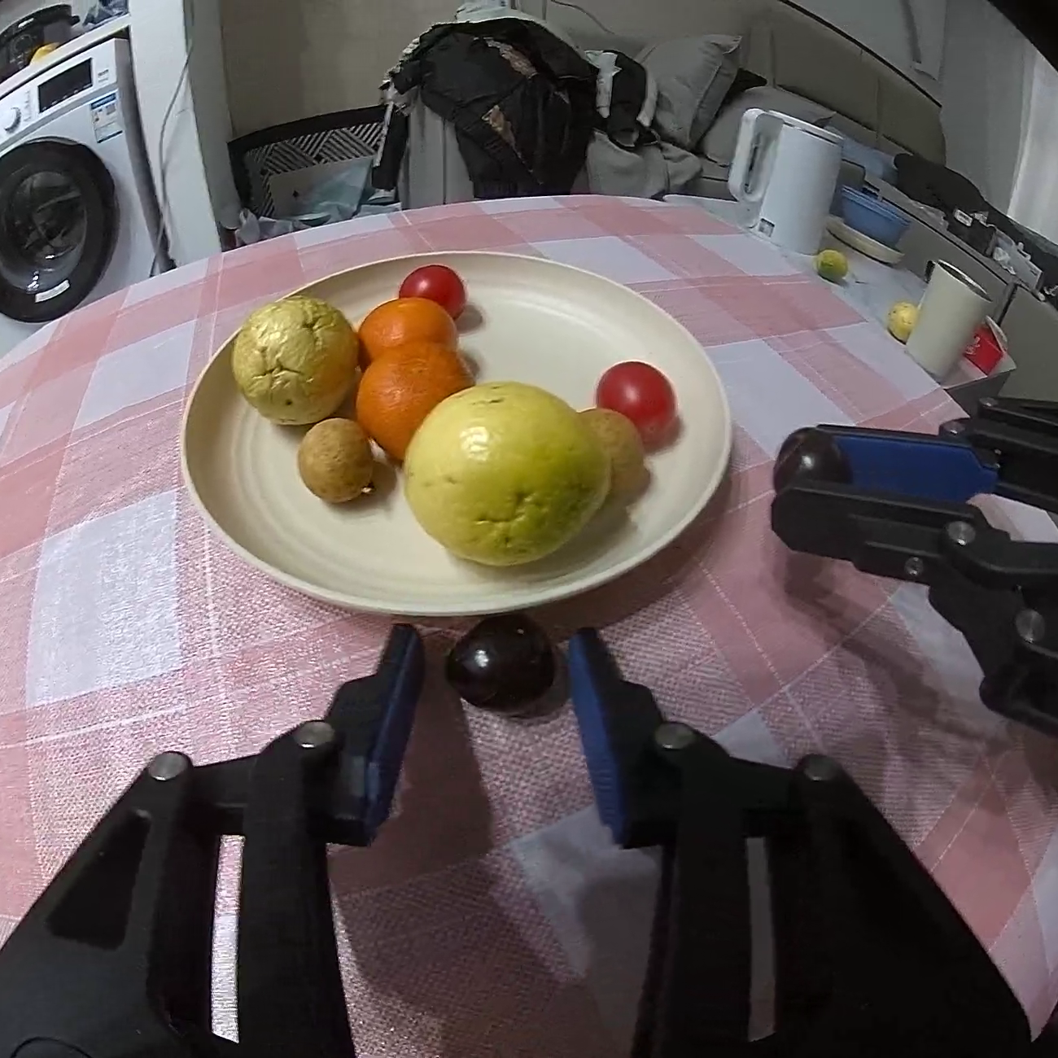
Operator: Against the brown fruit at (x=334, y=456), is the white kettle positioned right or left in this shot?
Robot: Right
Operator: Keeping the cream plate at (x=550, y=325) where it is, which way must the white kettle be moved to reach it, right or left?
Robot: Left
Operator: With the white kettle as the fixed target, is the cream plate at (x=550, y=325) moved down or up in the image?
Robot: Up
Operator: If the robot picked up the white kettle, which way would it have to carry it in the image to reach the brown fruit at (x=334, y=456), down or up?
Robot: Down
